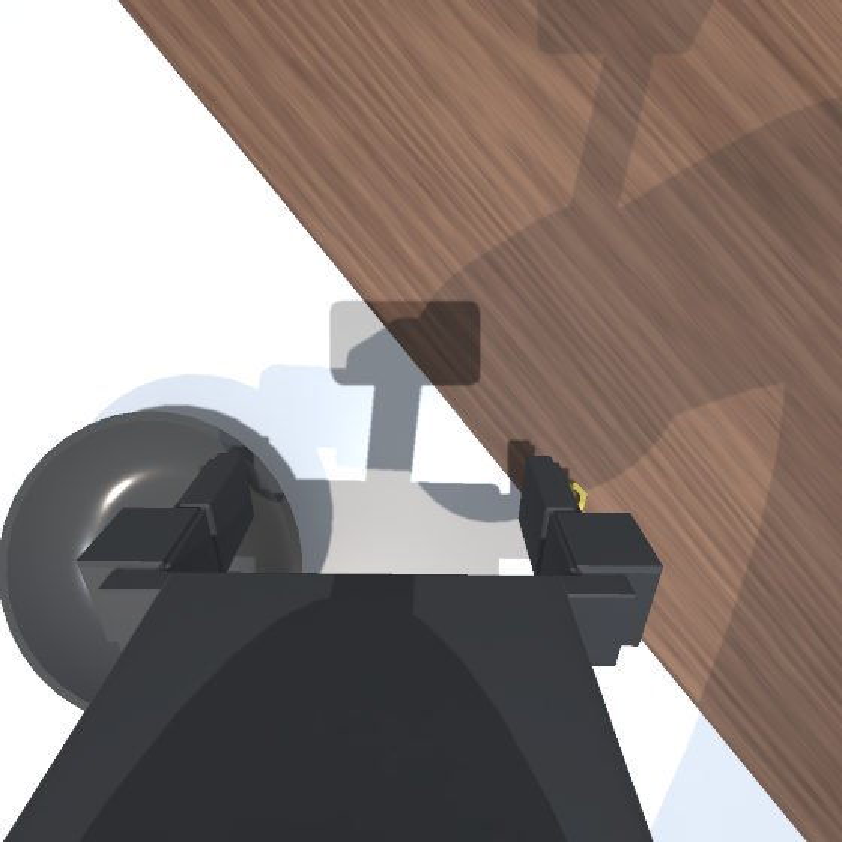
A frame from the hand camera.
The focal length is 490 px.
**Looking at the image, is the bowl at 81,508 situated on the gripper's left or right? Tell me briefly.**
Left for the bowl.

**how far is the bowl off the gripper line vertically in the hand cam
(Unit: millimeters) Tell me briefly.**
Looks like 18 mm down.

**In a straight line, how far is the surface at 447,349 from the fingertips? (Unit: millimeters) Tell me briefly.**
Approximately 57 mm.

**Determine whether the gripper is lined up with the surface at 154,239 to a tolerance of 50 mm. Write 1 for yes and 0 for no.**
0

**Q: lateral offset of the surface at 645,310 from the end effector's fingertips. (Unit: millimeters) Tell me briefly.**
90 mm right to line up with the surface at 645,310.

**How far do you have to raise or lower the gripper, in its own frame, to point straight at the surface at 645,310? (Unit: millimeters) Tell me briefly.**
Around 43 mm up, I think.

